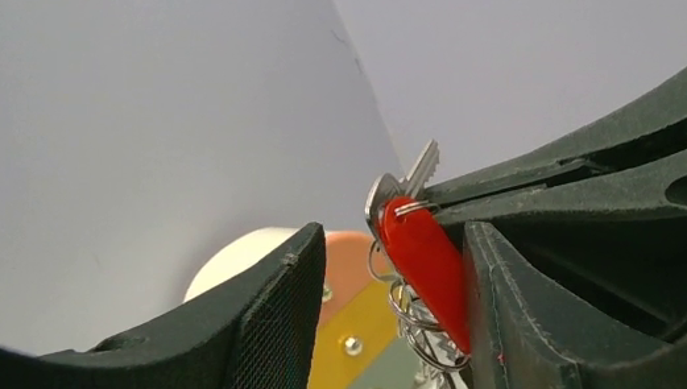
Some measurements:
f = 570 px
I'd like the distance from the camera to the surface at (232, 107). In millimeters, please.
Approximately 795 mm
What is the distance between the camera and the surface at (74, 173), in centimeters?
Approximately 65 cm
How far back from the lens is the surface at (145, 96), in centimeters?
Approximately 70 cm
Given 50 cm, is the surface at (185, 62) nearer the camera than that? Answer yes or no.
No
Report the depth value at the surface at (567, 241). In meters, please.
Approximately 0.15 m
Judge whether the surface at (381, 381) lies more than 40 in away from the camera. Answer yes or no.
No
